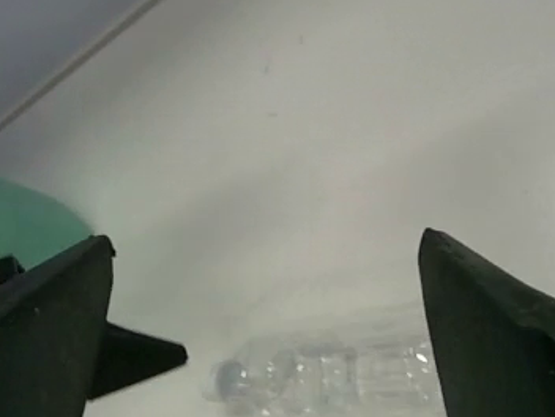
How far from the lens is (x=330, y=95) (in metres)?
0.533

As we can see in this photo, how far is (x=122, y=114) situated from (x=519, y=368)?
26.65 inches

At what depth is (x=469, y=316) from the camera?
0.372ft

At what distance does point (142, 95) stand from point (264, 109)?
192mm

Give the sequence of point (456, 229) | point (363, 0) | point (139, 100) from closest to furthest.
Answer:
point (456, 229) → point (363, 0) → point (139, 100)

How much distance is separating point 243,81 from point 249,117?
0.142 ft

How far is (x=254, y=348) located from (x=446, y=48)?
0.282 metres

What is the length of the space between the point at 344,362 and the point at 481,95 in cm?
21.7

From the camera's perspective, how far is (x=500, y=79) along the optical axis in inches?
17.28

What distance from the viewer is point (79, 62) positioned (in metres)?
0.828

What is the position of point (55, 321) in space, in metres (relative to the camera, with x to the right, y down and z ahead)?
(-0.041, 0.021, 0.117)

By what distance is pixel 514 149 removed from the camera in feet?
1.377

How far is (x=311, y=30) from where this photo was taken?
0.567 metres

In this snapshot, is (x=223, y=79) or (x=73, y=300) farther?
(x=223, y=79)

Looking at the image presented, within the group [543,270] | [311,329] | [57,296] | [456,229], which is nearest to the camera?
[57,296]

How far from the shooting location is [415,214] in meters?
0.454

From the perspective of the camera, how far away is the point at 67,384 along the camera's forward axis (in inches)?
4.85

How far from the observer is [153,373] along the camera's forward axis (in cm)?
36.8

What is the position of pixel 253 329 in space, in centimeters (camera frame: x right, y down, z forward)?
(-2.0, 9.8, 51.9)

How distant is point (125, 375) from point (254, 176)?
0.814 feet

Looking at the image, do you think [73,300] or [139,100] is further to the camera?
[139,100]

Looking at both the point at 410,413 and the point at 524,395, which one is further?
the point at 410,413

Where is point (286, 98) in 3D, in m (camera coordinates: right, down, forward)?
(0.008, -0.100, 0.564)
